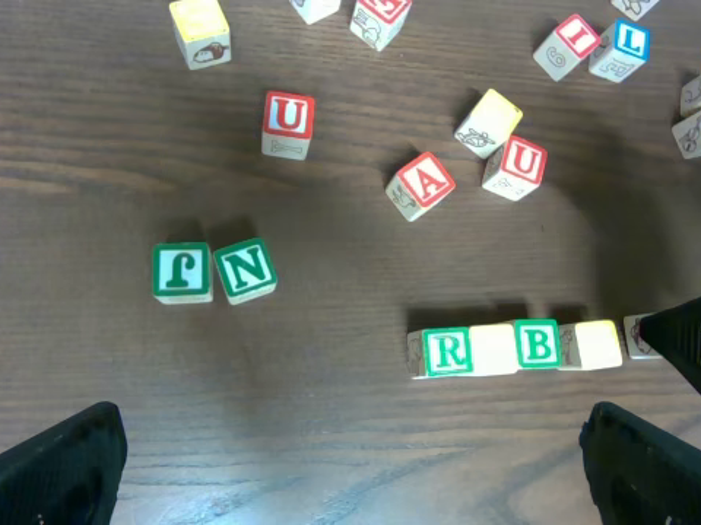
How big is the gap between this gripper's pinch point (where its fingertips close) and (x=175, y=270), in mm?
192

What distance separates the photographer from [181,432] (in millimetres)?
271

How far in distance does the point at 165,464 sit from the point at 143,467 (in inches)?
0.46

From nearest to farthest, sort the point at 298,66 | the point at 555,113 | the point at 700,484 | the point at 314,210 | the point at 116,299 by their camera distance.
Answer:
the point at 700,484
the point at 116,299
the point at 314,210
the point at 298,66
the point at 555,113

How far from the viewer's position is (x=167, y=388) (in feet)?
0.900

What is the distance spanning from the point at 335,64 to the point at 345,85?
17 mm

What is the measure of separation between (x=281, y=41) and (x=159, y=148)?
0.384 ft

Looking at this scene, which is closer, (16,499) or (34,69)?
(16,499)

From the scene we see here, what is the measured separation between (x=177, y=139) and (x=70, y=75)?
0.260ft

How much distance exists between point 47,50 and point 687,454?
0.378 meters

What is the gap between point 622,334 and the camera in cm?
34.2

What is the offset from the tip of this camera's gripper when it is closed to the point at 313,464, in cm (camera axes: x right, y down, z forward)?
(-2.1, 8.6, 18.6)

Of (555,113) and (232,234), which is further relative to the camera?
(555,113)

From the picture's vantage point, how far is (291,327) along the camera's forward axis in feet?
0.973

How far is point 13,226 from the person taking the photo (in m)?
0.277

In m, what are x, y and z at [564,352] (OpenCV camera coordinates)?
(0.140, 0.059, 0.310)

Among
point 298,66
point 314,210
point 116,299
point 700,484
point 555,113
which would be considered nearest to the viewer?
point 700,484

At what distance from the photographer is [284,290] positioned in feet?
0.986

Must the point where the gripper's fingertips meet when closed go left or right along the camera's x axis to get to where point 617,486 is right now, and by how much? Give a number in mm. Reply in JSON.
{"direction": "right", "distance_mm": 47}

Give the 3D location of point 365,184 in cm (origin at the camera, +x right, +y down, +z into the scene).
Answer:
(1.1, -5.4, 32.8)

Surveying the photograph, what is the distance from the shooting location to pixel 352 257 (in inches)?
12.38

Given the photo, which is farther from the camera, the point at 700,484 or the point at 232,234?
the point at 232,234

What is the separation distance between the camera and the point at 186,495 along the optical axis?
0.865ft

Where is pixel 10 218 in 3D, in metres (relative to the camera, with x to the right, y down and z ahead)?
(-0.201, -0.026, 0.277)

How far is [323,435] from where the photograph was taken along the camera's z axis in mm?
286

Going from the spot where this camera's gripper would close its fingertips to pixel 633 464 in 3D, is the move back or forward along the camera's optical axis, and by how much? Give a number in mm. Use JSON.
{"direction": "back", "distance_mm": 18}
